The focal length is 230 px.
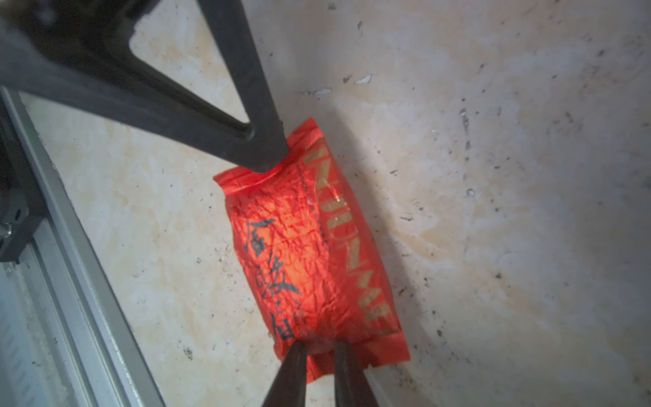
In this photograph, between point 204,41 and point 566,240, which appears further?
point 204,41

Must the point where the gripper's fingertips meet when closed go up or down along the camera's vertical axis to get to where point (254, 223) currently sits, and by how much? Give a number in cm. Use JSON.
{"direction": "up", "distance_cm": 4.8}

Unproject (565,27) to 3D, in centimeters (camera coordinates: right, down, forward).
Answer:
(9.2, -6.7, 8.6)

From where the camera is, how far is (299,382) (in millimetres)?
70

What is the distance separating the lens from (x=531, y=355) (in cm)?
8.4

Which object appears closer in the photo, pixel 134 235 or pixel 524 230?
pixel 524 230

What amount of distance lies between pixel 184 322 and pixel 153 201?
0.256 feet

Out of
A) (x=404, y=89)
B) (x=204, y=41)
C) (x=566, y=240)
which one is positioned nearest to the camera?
(x=566, y=240)

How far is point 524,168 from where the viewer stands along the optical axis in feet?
0.29

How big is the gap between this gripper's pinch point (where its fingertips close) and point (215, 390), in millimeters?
83

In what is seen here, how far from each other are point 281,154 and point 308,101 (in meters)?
0.05

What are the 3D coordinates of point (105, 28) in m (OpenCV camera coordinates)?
(-0.056, -0.046, 0.060)

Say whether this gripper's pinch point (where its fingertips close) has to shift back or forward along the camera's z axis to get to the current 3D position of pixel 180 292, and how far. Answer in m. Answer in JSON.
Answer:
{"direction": "forward", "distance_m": 0.048}

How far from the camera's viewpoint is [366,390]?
6.5cm

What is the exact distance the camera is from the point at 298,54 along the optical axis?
4.84 inches

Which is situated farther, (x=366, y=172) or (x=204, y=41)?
(x=204, y=41)

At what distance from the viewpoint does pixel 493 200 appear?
9.1 centimetres

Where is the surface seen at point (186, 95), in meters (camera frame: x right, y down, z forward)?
(-0.042, -0.035, 0.071)

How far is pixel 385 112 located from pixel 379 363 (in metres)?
0.10

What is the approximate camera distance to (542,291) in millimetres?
84

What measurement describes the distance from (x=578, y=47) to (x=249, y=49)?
118 mm

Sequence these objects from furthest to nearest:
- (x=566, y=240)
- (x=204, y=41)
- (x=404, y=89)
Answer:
(x=204, y=41)
(x=404, y=89)
(x=566, y=240)

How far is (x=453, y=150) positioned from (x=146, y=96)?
10.9 cm

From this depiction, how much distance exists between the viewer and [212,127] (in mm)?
71

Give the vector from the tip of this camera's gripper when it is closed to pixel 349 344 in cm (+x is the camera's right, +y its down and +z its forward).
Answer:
(1.0, -0.6, -0.9)

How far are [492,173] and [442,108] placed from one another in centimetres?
3.3

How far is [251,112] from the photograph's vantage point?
71mm
